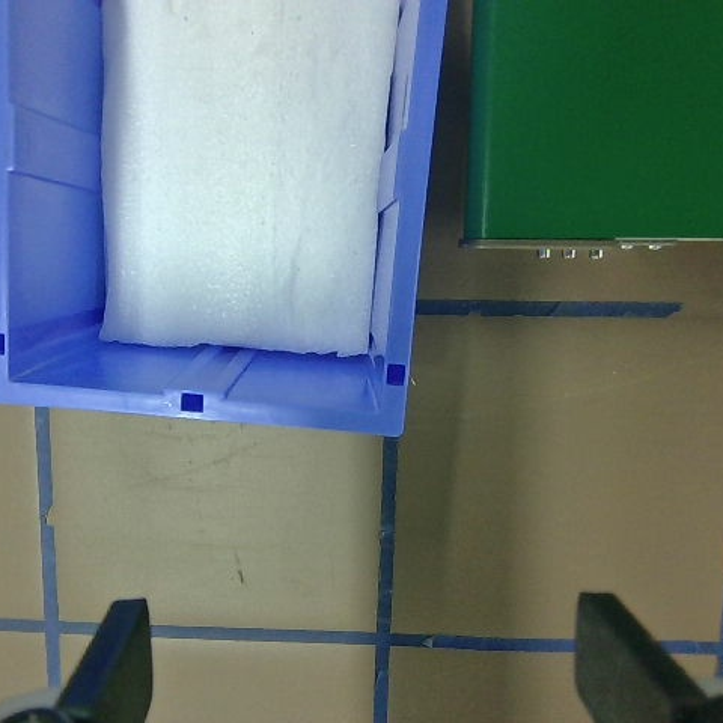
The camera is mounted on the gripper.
Operator: distance gripper fingertips→the blue bin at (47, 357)? No need to be exact.
Robot: 0.26 m
